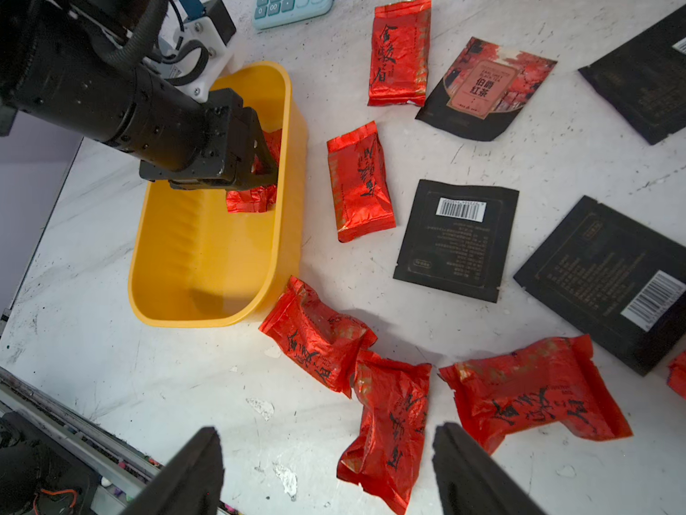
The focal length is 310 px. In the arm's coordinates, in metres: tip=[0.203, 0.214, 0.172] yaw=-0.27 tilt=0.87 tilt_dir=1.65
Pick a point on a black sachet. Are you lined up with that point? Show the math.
Black sachet: pixel (673, 65)
Where the gripper would land if lowered straight down: (401, 409)
Gap right in the picture ≈ 0.212 m
Gap up in the picture ≈ 0.220 m
Picture right, in the arm's axes = (cos(yaw), sin(yaw)) = (cos(-0.27), sin(-0.27)) = (0.964, -0.267)
Picture up, in the arm's axes = (-sin(yaw), cos(yaw)) = (0.267, 0.964)
Move = gap right × picture right + gap up × picture up = 0.212 × (0.964, -0.267) + 0.220 × (0.267, 0.964) = (0.263, 0.155) m
Goal = tip + move = (0.203, 0.214) + (0.263, 0.155) = (0.466, 0.369) m
Distance to move = √(0.263² + 0.155²) = 0.305 m
Lined up (within 0.02 m)? 0.305 ≥ 0.02, so no
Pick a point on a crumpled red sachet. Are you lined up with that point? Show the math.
Crumpled red sachet: pixel (385, 425)
Where the gripper would land if lowered straight down: (401, 409)
Gap right in the picture ≈ -0.009 m
Gap up in the picture ≈ -0.010 m
Picture right, in the arm's axes = (cos(yaw), sin(yaw)) = (cos(-0.27), sin(-0.27)) = (0.964, -0.267)
Picture up, in the arm's axes = (-sin(yaw), cos(yaw)) = (0.267, 0.964)
Move = gap right × picture right + gap up × picture up = -0.009 × (0.964, -0.267) + (-0.010) × (0.267, 0.964) = (-0.011, -0.007) m
Goal = tip + move = (0.203, 0.214) + (-0.011, -0.007) = (0.192, 0.207) m
Distance to move = √((-0.011)² + (-0.007)²) = 0.013 m
Lined up (within 0.02 m)? 0.013 < 0.02, so yes
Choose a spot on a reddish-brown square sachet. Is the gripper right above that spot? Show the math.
Reddish-brown square sachet: pixel (487, 85)
Where the gripper would land if lowered straight down: (401, 409)
Gap right in the picture ≈ 0.093 m
Gap up in the picture ≈ 0.248 m
Picture right, in the arm's axes = (cos(yaw), sin(yaw)) = (cos(-0.27), sin(-0.27)) = (0.964, -0.267)
Picture up, in the arm's axes = (-sin(yaw), cos(yaw)) = (0.267, 0.964)
Move = gap right × picture right + gap up × picture up = 0.093 × (0.964, -0.267) + 0.248 × (0.267, 0.964) = (0.156, 0.214) m
Goal = tip + move = (0.203, 0.214) + (0.156, 0.214) = (0.359, 0.428) m
Distance to move = √(0.156² + 0.214²) = 0.265 m
Lined up (within 0.02 m)? 0.265 ≥ 0.02, so no
